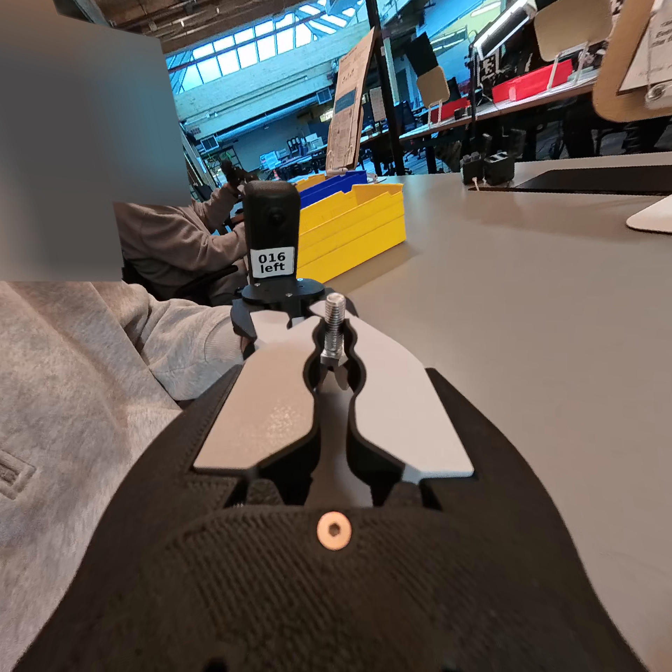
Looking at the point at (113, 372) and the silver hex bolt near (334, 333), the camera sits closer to the silver hex bolt near (334, 333).
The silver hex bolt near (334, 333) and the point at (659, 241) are forty-two centimetres apart.
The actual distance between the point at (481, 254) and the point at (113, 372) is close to fifty centimetres.
